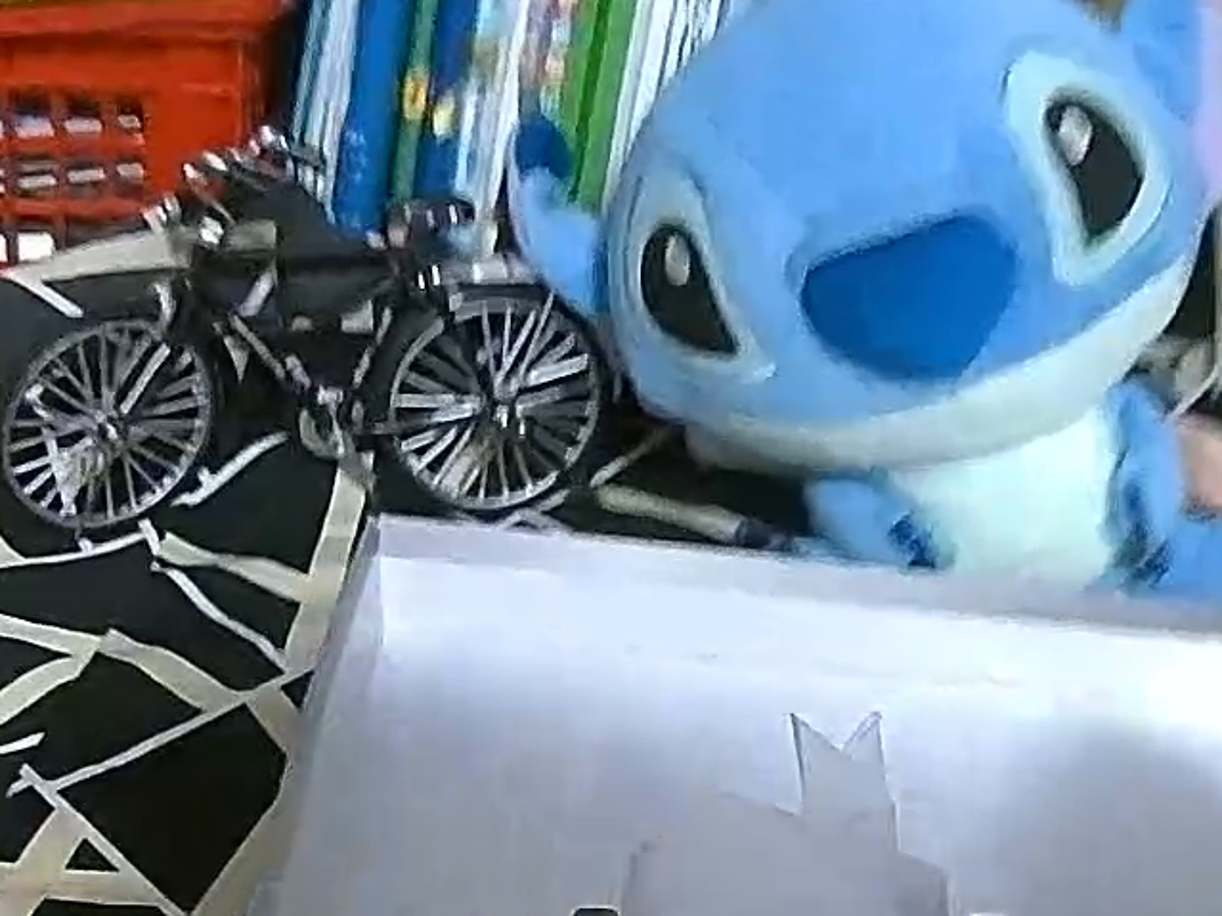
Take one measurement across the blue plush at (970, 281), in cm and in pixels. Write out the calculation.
Physical size ~ 14.7 cm
Endpoints: (608, 331), (1197, 250)
Size in the image = sqrt((1197 - 608)**2 + (331 - 250)**2) = 595 px
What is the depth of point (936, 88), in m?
0.299
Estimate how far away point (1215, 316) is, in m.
0.463
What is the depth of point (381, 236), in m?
0.374
